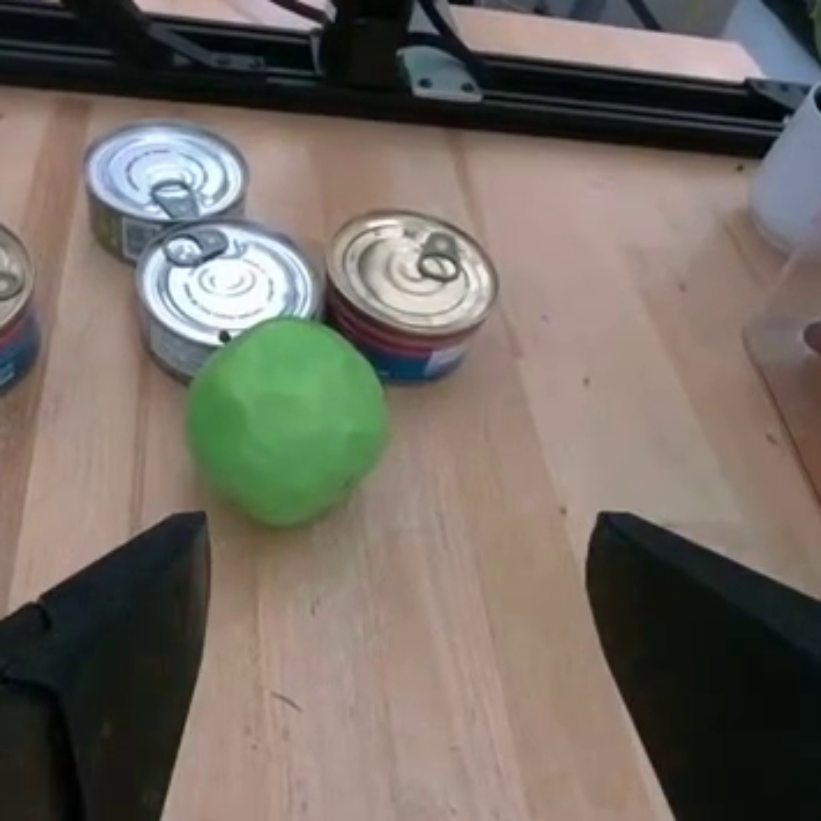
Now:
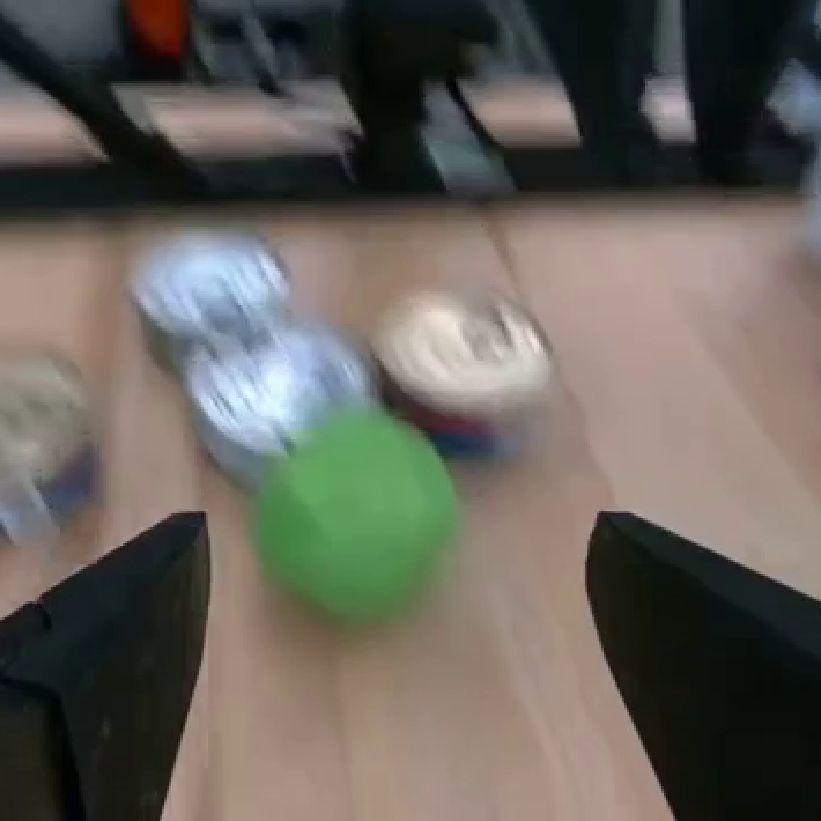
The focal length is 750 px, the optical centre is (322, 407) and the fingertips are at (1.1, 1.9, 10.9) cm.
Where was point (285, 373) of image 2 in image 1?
[232, 271]
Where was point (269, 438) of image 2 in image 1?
[210, 336]
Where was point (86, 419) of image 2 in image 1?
[29, 297]
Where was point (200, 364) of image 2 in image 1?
[147, 251]
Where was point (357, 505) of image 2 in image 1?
[293, 416]
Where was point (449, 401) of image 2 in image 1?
[392, 322]
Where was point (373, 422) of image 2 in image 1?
[316, 335]
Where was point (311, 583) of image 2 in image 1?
[239, 483]
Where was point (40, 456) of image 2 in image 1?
out of view
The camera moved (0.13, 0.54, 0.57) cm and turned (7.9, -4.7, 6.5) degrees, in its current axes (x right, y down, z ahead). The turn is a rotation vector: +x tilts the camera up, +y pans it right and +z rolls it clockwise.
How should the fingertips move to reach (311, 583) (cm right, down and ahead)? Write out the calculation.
Match in image 1: (239, 483)
Lens distortion: small
Without the rotation = (239, 483) rotated by (-7.9, 4.7, -6.5) degrees = (315, 594)
Parallax in y = 594 - 583 = 11 px
Pixels from centre = 594 - 407 = 187 px
Depth = (focal length × move down - pixels from centre × move ahead) / parallax = (750 × 0.54 - 187 × 0.57) / 11 = (405 - 106.59) / 11 = 298.41 / 11 = 27.1 cm
Right of the camera = (x - centre x) × depth / focal length = (311 - 322) × 27.1 / 750 = -0.4 cm
Down from the camera = (y - centre y) × depth / focal length = (583 - 407) × 27.1 / 750 = 6.4 cm
Offset = (right, down, depth) - fingertips = (-0.4, 6.4, 27.1) - (1.1, 1.9, 10.9) = (-1.5, 4.5, 16.2) cm
Between the fingers? no
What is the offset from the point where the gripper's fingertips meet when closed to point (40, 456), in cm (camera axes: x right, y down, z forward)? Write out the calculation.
Match in image 1: out of view, so can't triangulate
Depth ≈ 30.8 cm
Right of the camera = (x - centre x) × depth / focal length = (40 - 322) × 30.8 / 750 = -11.6 cm
Down from the camera = (y - centre y) × depth / focal length = (456 - 407) × 30.8 / 750 = 2.0 cm
Offset = (right, down, depth) - fingertips = (-11.6, 2.0, 30.8) - (1.1, 1.9, 10.9) = (-12.7, 0.1, 19.9) cm
Between the fingers? no
